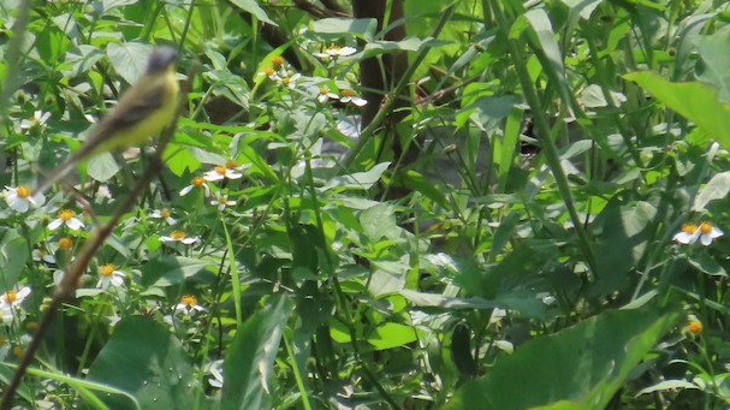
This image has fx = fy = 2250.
<question>I want to know how far the yellow wagtail bird at (130, 114) is from the camera. Report lengths in meters. Just the number.</question>
<answer>1.86</answer>
